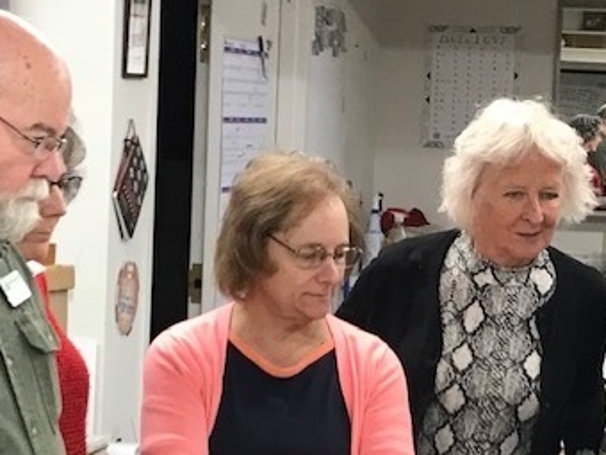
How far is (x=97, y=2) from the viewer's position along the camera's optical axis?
307 cm

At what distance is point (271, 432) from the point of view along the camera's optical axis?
1927 millimetres

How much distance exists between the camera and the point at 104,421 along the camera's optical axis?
10.4ft

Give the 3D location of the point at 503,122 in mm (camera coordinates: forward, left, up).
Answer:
(2218, -316, 166)

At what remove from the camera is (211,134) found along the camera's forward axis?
4.06 m

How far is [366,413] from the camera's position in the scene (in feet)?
6.43

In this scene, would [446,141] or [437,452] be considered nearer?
[437,452]

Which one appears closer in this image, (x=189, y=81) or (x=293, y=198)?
(x=293, y=198)

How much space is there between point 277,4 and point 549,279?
8.11 feet

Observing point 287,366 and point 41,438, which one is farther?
point 287,366

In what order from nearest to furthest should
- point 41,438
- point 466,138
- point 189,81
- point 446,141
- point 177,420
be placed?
point 41,438, point 177,420, point 466,138, point 189,81, point 446,141

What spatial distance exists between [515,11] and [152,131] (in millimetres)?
2465

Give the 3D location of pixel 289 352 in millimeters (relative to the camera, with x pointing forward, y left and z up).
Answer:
(1976, 19, -176)

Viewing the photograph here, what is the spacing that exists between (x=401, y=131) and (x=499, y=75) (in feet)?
1.47

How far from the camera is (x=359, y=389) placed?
1.97 meters

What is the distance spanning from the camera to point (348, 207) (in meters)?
2.04

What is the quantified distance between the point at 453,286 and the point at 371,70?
3.43 m

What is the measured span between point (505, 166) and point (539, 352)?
0.29 meters

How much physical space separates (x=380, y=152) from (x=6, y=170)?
4271 mm

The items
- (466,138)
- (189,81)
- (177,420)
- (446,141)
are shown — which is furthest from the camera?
(446,141)

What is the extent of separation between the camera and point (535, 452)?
2.18 metres

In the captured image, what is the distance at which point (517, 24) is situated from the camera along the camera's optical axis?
5443 mm

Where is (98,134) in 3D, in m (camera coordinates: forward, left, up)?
(3.12, 0.45, 0.20)
